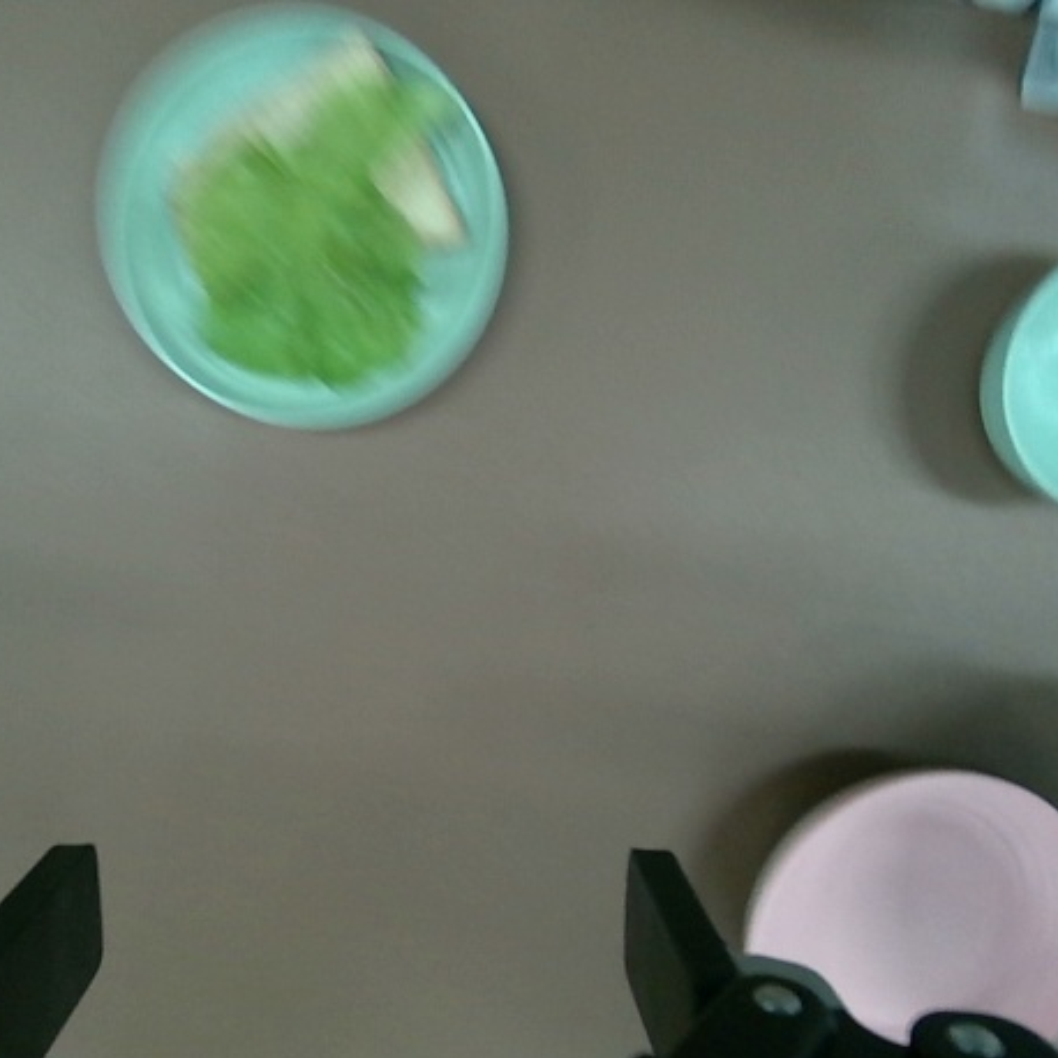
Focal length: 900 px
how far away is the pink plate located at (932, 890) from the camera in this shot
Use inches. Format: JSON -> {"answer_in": 18}
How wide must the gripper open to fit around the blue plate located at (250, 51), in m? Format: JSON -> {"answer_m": 0.22}
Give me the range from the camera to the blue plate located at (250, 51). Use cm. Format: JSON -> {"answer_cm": 43}
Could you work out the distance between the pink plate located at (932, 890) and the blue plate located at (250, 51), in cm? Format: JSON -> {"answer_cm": 55}
